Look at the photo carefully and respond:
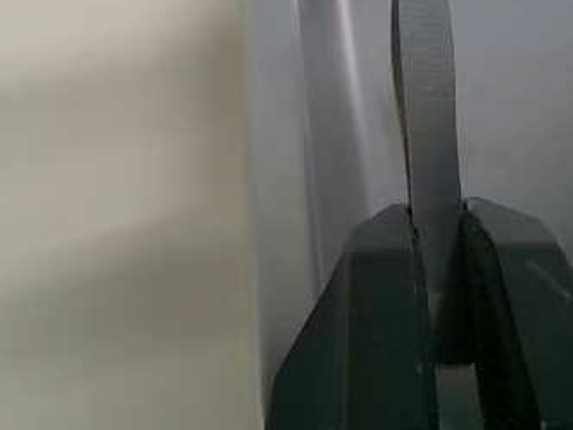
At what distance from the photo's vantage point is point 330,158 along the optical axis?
14.4 centimetres

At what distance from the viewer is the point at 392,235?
0.275 feet

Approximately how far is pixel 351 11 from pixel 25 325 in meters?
0.106

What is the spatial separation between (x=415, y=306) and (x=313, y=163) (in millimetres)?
74

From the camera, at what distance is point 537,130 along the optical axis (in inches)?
6.43

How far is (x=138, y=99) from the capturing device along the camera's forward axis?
0.174m

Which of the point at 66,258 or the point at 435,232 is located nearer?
the point at 435,232

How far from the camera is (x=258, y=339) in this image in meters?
0.128

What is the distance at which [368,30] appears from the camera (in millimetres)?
172

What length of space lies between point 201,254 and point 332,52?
0.189ft

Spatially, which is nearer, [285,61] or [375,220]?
[375,220]

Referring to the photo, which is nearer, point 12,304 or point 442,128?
point 442,128

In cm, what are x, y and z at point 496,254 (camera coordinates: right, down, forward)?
(2.4, 0.4, 7.5)

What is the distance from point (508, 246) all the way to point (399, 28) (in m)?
0.042

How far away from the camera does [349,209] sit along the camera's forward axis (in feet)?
0.458

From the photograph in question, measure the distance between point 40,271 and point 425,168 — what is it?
0.093 m

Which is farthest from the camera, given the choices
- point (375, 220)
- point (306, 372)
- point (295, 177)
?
point (295, 177)

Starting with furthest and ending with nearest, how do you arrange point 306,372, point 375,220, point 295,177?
point 295,177 → point 375,220 → point 306,372

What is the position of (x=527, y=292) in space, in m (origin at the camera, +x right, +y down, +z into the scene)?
(0.025, 0.008, 0.070)

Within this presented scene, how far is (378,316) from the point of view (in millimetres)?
71

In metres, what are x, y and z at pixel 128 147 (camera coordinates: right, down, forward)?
(-0.037, -0.016, 0.166)

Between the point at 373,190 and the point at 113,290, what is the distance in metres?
0.057

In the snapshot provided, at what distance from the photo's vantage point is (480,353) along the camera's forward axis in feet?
0.264
